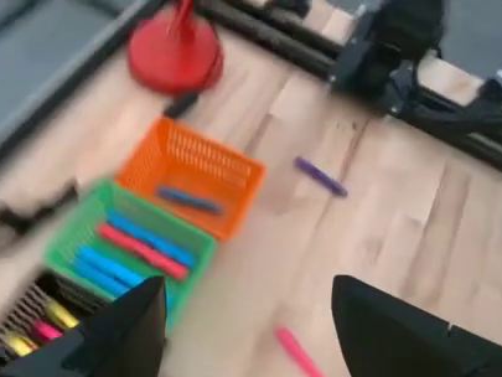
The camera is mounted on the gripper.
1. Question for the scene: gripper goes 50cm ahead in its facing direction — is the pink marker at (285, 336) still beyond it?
no
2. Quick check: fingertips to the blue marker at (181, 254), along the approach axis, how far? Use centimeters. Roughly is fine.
34
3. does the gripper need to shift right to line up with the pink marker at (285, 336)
yes
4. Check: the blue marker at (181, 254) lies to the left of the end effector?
yes
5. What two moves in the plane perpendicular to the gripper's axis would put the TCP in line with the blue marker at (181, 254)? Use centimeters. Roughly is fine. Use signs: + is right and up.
-5, -14
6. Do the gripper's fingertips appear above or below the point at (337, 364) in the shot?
above
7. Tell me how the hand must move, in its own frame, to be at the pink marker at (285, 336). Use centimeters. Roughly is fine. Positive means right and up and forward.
7, -22, 30
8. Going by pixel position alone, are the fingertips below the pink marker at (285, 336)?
no
